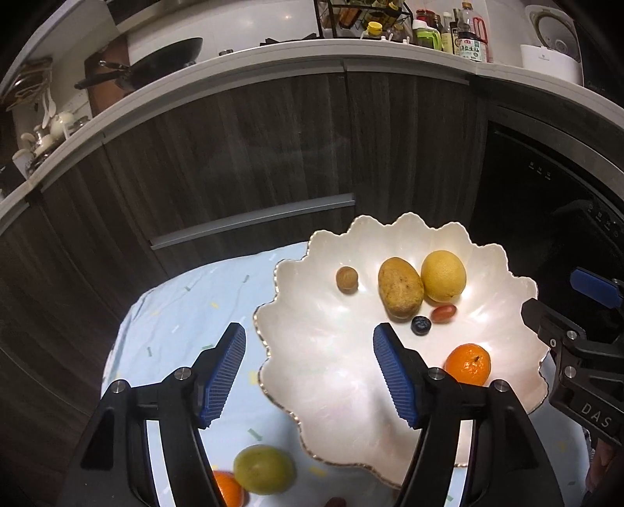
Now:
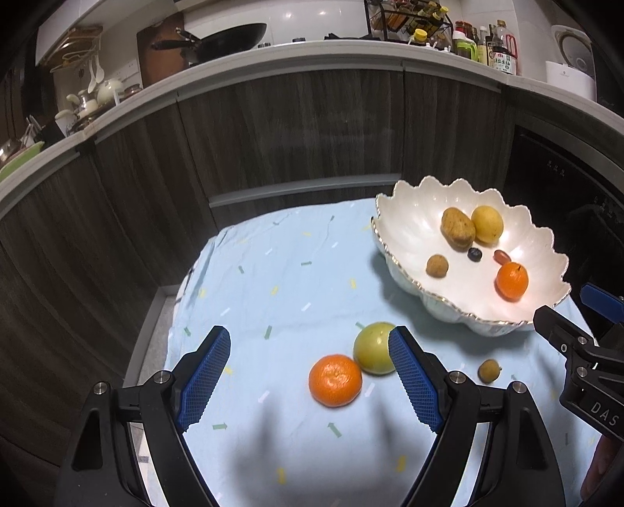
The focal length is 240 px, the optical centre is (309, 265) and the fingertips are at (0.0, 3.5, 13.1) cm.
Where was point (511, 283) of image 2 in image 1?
[464, 377]
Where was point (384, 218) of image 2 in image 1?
[288, 291]
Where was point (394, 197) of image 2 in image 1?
[309, 257]
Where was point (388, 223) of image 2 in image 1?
[296, 295]
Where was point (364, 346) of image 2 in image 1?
[241, 472]
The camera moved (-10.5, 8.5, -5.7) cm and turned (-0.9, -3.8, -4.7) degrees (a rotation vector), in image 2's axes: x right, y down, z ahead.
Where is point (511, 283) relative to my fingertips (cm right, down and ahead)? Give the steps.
Same point in image 1: (464, 377)
Lens distortion: too large to triangulate
Depth ≈ 20.8 cm
Right of the camera ≈ 23.9 cm
Down from the camera ≈ 2.1 cm
From the fingertips = (right, down, depth) − fingertips = (23.9, 2.1, 20.8) − (0.0, 3.5, 13.1) = (23.9, -1.4, 7.7) cm
If I closed now, would that point be between the fingertips? no
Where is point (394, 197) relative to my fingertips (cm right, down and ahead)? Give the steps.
Same point in image 1: (309, 257)
Lens distortion: too large to triangulate
Depth ≈ 31.9 cm
Right of the camera ≈ 12.3 cm
Down from the camera ≈ -9.7 cm
From the fingertips = (right, down, depth) − fingertips = (12.3, -9.7, 31.9) − (0.0, 3.5, 13.1) = (12.3, -13.2, 18.8) cm
If I closed now, would that point be between the fingertips? no
